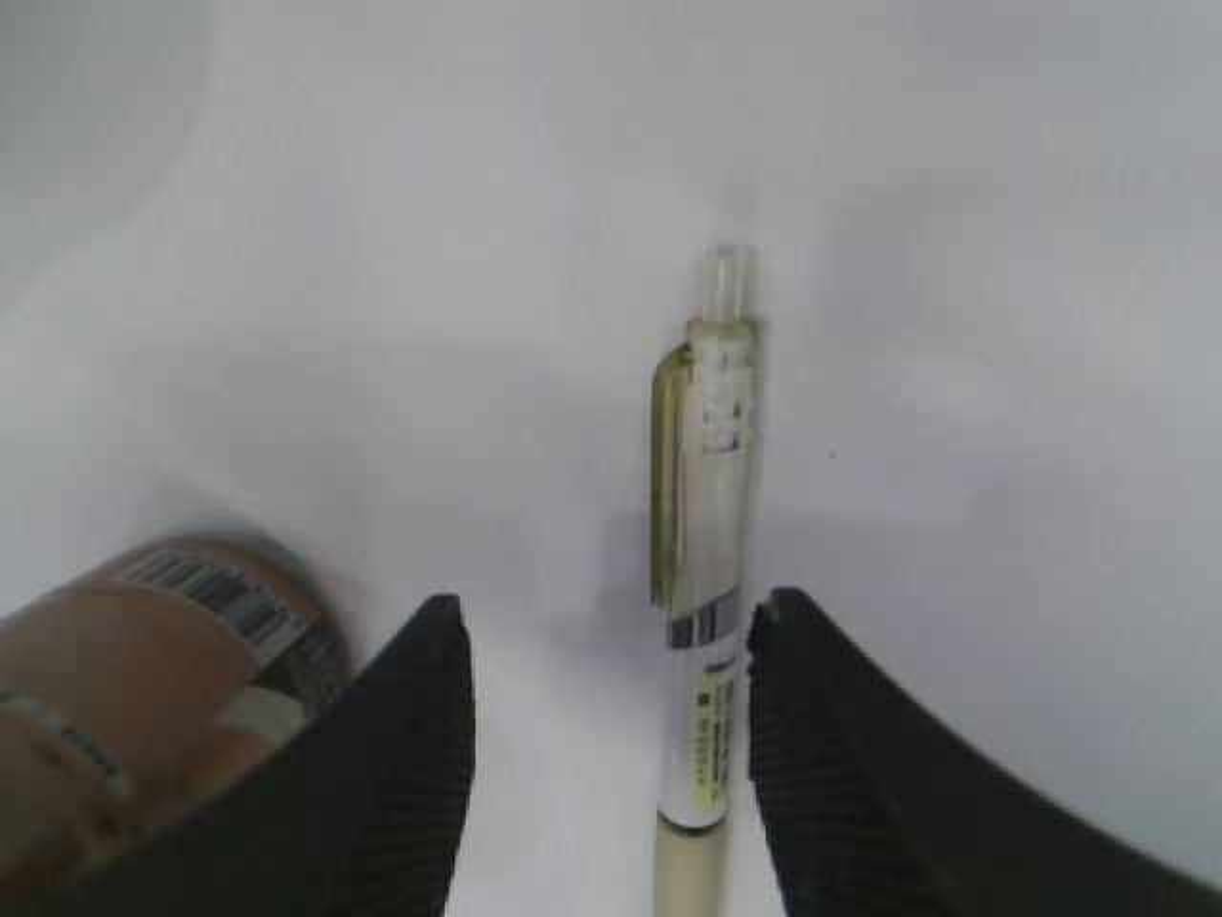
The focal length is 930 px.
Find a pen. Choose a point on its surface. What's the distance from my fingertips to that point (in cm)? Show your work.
Where the fingertips would meet: at (606, 618), depth ≈ 12.1 cm
Pen: at (705, 554), depth ≈ 14.5 cm
Ahead = object depth − fingertip depth = 14.5 − 12.1 = 2.4 cm
Right of the fingertips ≈ 1.5 cm
Down from the fingertips ≈ -0.5 cm
Total distance = √(ahead² + right² + down²) = √(2.4² + 1.5² + (-0.5)²) = 2.9 cm
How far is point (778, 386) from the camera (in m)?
0.14
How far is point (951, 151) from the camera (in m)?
0.13
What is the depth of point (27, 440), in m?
0.18
